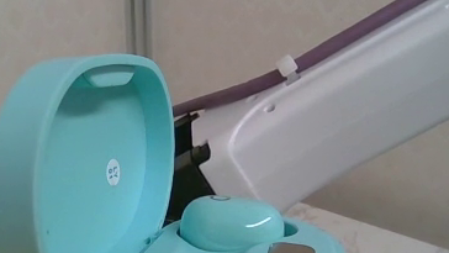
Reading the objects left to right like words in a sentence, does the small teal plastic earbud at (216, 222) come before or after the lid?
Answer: After.
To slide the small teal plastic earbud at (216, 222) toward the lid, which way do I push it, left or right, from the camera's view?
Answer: Left.
